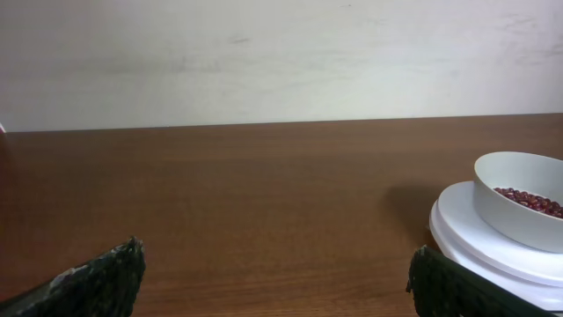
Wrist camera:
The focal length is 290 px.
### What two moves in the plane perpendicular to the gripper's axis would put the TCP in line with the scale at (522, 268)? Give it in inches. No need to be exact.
right: 8 in, down: 5 in

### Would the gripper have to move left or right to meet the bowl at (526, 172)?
right

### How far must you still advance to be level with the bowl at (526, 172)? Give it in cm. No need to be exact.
21 cm

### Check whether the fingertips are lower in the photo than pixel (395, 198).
yes

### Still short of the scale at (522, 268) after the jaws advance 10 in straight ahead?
no

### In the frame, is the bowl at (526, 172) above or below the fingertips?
above

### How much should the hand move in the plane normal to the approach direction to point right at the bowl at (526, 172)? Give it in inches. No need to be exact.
right: 11 in, down: 3 in

